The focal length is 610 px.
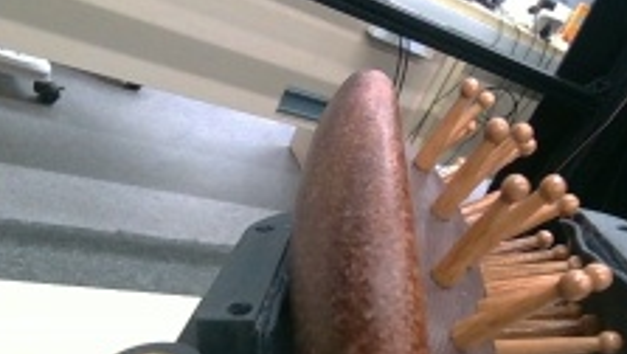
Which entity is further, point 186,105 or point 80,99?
point 186,105

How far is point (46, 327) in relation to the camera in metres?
0.31

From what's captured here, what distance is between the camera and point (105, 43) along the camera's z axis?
1.25 meters

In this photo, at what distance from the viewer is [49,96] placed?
1713 mm

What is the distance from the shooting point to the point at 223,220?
62.27 inches

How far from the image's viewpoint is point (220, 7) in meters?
1.26

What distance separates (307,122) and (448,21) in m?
0.40

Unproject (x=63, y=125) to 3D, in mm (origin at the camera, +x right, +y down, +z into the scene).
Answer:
(-637, -130, 1656)

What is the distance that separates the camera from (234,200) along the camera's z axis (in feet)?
5.53

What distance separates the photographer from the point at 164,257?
54.14 inches

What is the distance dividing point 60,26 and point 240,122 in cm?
94.0

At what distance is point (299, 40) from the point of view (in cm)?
134.5

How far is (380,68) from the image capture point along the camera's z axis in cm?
142.9

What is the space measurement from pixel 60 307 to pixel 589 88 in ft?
3.85

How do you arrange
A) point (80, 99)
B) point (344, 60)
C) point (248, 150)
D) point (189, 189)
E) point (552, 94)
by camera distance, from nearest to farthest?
point (552, 94)
point (344, 60)
point (189, 189)
point (80, 99)
point (248, 150)

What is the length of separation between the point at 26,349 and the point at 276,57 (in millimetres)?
1115

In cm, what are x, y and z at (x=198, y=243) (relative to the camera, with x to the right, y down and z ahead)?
(-26.6, 15.7, 145.6)

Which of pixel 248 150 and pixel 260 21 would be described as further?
pixel 248 150

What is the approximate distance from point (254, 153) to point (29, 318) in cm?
165.8

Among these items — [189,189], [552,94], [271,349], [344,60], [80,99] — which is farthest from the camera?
[80,99]

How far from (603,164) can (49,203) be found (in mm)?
1205

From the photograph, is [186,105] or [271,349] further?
[186,105]

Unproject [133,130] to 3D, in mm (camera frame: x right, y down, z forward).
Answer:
(-498, -126, 1785)
